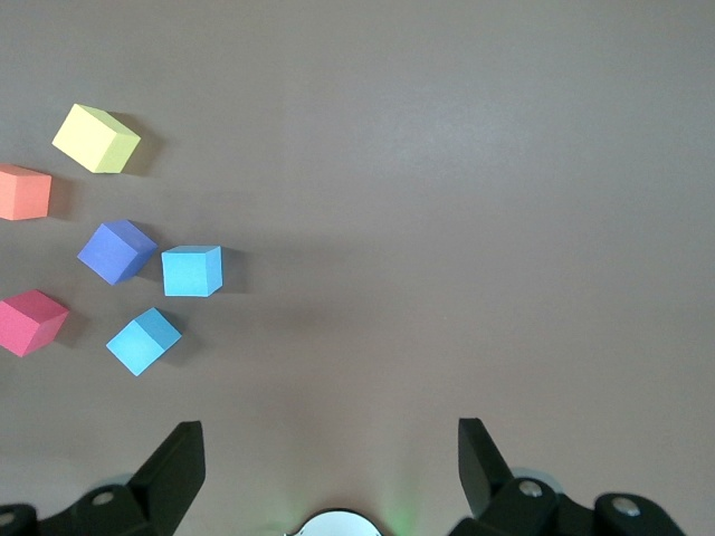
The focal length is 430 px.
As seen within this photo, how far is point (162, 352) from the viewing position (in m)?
0.596

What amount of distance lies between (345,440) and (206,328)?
0.916 ft

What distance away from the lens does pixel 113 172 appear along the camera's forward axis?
1.938 ft

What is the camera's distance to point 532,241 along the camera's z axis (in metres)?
0.613

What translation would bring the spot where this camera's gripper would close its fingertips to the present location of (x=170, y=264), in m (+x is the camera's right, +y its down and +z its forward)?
(-0.240, -0.067, 0.405)

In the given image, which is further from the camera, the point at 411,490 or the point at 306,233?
the point at 411,490

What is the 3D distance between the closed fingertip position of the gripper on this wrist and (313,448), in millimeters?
574

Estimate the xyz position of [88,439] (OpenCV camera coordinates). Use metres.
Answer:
(-0.439, 0.275, 0.693)

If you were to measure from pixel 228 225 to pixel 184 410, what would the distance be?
30.6 centimetres

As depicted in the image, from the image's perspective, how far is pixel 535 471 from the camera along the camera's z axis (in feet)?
2.258

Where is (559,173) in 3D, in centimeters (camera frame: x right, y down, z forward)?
(27.4, -13.3, 59.3)

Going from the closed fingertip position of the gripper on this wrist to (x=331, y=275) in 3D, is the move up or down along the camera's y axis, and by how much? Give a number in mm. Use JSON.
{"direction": "up", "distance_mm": 52}

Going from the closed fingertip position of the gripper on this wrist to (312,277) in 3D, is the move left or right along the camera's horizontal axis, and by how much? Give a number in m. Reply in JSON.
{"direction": "left", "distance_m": 0.059}

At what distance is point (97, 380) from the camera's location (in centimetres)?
67.0

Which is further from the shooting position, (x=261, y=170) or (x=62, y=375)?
(x=62, y=375)

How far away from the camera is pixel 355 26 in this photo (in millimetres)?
560

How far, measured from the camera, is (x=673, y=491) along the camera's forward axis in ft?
2.263

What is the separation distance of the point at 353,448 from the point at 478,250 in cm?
36.6

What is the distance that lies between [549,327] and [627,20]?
0.421m

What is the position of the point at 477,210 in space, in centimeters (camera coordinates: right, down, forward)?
(16.5, -8.3, 60.6)

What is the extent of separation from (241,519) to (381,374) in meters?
0.353

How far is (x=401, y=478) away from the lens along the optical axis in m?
0.695

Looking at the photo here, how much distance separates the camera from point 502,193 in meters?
0.601

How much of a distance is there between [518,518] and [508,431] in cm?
64.6

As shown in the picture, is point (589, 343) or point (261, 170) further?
point (589, 343)
